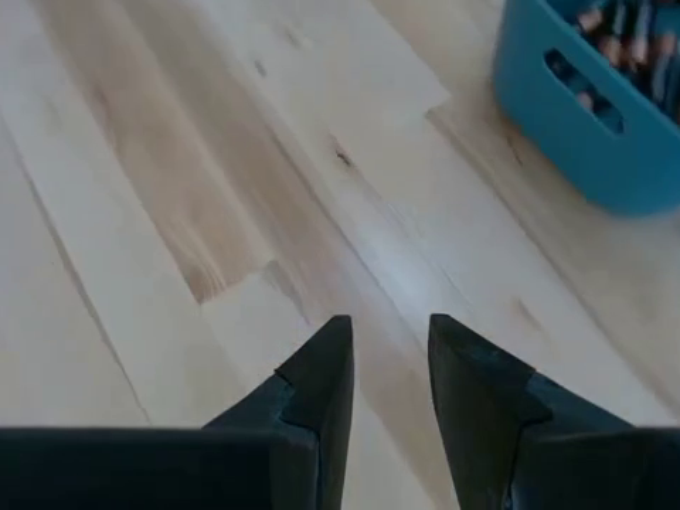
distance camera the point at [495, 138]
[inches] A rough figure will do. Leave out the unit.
10
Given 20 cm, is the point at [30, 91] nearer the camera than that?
no
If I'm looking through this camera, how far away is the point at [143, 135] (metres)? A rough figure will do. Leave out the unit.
0.25
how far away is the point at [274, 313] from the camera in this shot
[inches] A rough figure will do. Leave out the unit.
9
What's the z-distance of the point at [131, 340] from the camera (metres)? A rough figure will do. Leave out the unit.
0.22
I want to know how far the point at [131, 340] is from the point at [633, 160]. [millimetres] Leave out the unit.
235
